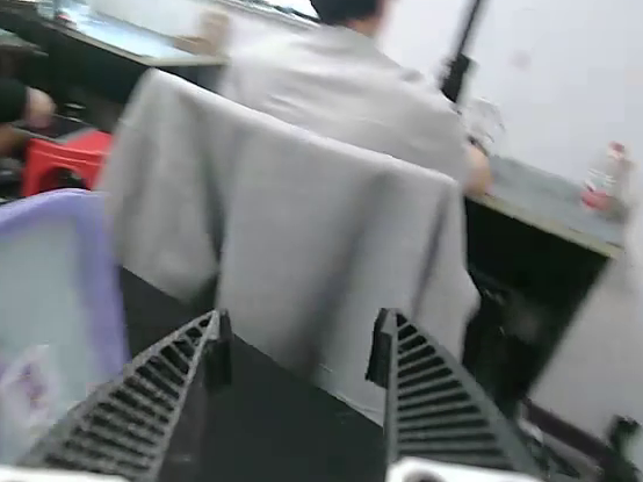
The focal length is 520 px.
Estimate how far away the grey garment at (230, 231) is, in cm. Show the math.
Actual size ≈ 57.9 cm
Endpoints: (99, 184), (466, 318)
Size in pixels = √((466 − 99)² + (318 − 184)²) = 391 px
Distance = focal length × actual size / size in pixels = 520 × 57.9 / 391 = 77.0 cm
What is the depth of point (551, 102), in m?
1.89
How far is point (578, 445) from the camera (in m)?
1.65
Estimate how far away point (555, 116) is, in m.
1.89
